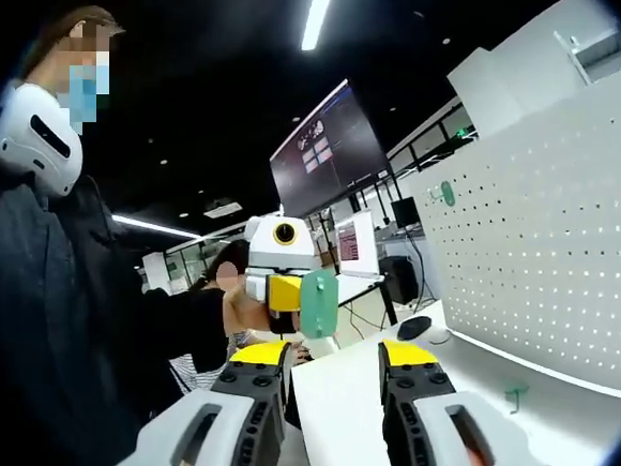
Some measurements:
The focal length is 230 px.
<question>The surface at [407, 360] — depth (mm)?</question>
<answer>78mm, roughly.</answer>
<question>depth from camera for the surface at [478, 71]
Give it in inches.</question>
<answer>Depth: 63.6in.</answer>
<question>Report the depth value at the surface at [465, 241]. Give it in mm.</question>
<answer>Its depth is about 327mm.</answer>
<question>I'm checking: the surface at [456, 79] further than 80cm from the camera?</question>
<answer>Yes</answer>
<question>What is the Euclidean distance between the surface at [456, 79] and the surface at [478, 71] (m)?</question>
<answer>They're about 0.379m apart.</answer>
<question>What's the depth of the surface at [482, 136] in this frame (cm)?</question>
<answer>198.8cm.</answer>
